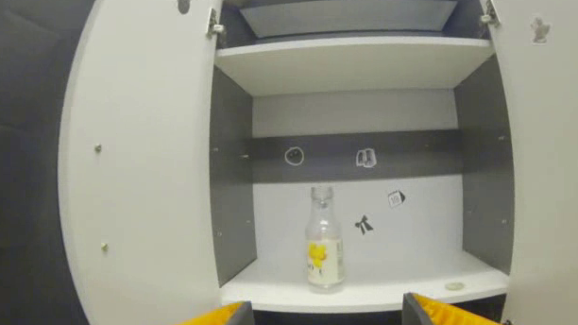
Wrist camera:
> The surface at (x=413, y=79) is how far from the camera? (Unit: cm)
61.3 centimetres from the camera.
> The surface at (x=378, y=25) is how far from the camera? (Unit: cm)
64.3 centimetres from the camera.
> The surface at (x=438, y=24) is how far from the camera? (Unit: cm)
60.3 centimetres from the camera.
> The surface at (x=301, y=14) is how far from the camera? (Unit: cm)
61.2 centimetres from the camera.
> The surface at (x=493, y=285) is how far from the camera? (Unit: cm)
39.0 centimetres from the camera.
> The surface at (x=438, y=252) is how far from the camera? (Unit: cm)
66.0 centimetres from the camera.
